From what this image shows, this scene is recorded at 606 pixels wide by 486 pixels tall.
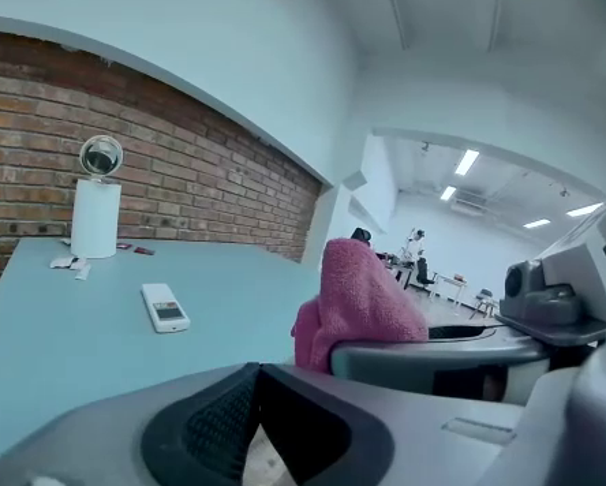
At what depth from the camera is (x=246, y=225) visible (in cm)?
129.0

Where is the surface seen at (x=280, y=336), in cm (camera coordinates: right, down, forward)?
(-3.9, 17.9, 36.9)

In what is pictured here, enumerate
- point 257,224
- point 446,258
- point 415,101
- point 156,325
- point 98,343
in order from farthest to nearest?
point 446,258 > point 415,101 > point 257,224 > point 156,325 > point 98,343

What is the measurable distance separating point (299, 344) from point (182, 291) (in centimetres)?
39.9

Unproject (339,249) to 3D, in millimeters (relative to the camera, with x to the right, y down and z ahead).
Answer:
(22, 4, 126)

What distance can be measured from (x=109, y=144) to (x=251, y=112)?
69.1 centimetres

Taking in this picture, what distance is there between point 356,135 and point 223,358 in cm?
219.0

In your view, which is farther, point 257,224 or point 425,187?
point 425,187

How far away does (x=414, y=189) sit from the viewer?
5577 mm

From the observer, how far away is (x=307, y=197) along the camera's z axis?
74.92 inches

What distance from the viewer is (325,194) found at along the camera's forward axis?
6.742 ft

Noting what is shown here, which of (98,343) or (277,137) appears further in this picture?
(277,137)

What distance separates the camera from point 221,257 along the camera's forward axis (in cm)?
81.9

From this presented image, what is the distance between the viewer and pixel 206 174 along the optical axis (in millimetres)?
940

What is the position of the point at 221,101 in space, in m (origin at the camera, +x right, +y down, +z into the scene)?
(-0.323, -0.627, 0.765)

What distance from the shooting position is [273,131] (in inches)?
43.43

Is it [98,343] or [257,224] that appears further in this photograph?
[257,224]

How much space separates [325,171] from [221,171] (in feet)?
3.372

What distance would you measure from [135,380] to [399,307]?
27.6 centimetres

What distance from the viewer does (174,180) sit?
0.792 m

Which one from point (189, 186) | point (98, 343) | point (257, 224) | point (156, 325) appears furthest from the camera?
point (257, 224)

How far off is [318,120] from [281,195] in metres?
0.652

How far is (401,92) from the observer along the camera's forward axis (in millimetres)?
1826
